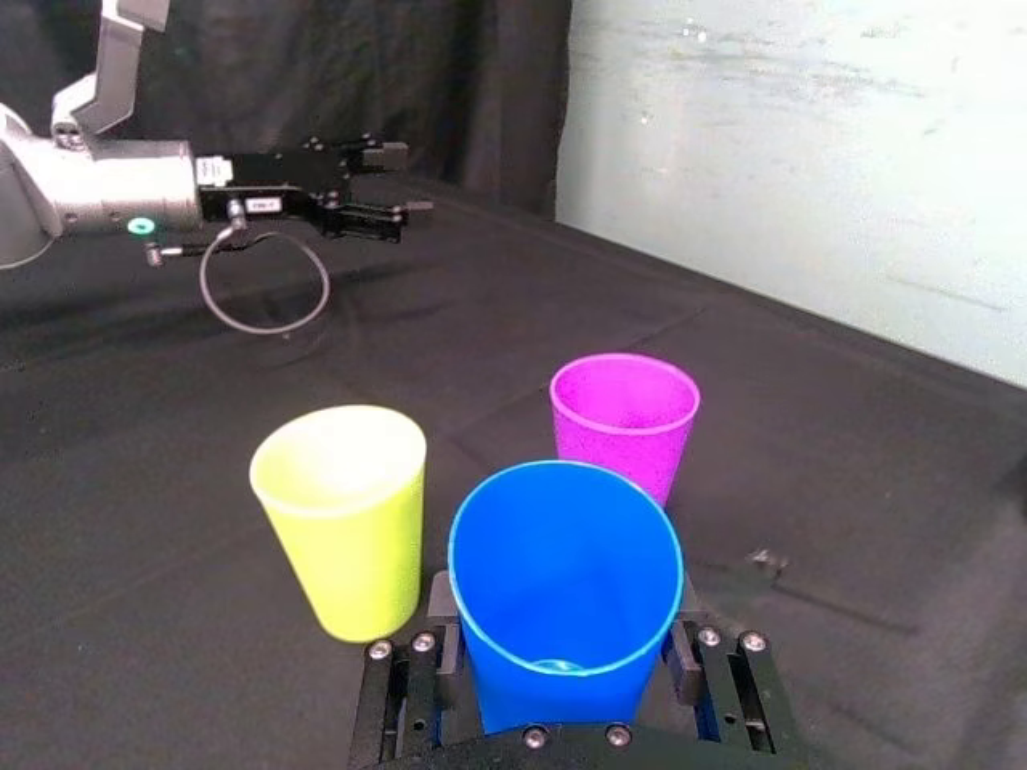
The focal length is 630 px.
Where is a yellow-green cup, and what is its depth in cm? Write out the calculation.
Position in the image: (337, 477)
Opposite edges: (338, 408), (338, 637)
Span in pixels = 637 − 408 = 229 px
Real span ≈ 9.4 cm
Depth = focal length × real span / span in pixels = 630 × 9.4 / 229 = 25.9 cm
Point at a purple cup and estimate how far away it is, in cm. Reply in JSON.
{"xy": [626, 408], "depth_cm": 31.2}
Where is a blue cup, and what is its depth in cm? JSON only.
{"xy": [565, 557], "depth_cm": 18.5}
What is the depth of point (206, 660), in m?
0.25
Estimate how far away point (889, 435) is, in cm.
38.5
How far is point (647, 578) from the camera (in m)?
0.17
